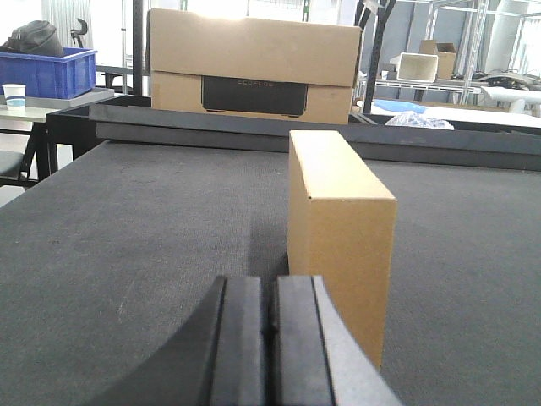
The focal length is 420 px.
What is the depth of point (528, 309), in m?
0.433
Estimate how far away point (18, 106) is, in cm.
145.6
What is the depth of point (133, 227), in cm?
54.4
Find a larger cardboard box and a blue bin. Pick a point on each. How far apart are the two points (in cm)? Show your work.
Larger cardboard box: pixel (248, 67), depth: about 94.8 cm
Blue bin: pixel (66, 76), depth: about 157.8 cm
Offset across the image: about 71.1 cm
Depth offset = 157.8 - 94.8 = 63.0 cm
Distance = sqrt(offset across the image^2 + depth offset^2) = sqrt(71.1^2 + 63.0^2) = 95.0 cm
